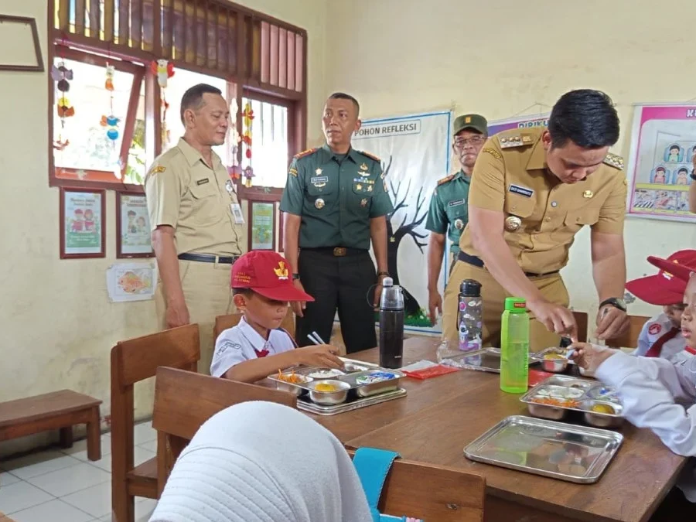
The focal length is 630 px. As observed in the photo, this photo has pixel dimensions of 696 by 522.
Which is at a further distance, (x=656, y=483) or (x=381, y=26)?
(x=381, y=26)

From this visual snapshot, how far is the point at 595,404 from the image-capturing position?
48.0 inches

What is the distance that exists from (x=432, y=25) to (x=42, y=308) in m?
2.66

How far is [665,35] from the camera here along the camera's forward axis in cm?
303

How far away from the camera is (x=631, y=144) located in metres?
3.11

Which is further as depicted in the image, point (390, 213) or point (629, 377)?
point (390, 213)

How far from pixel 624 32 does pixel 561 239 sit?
1.66m

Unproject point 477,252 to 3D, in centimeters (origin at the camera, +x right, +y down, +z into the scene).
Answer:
(42, -3, 204)

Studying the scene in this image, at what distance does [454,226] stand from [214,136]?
4.27 ft

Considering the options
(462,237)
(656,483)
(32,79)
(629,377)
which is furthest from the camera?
(32,79)

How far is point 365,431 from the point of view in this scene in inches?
44.4

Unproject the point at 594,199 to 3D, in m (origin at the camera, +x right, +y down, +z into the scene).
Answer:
(0.79, -0.20, 2.03)

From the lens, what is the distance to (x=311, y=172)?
2.94 meters

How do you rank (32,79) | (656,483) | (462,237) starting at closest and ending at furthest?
(656,483), (462,237), (32,79)

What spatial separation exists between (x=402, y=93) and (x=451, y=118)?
16.0 inches

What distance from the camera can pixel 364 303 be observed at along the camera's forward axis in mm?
2969

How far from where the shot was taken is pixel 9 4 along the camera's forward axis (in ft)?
8.49

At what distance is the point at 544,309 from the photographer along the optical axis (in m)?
1.67

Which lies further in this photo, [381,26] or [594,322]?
[381,26]

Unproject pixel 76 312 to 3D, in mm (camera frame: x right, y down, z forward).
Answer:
(-1270, 242, 2908)

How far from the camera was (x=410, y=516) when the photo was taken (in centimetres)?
81

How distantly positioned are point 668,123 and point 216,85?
2.37 meters

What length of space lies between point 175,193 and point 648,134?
88.1 inches
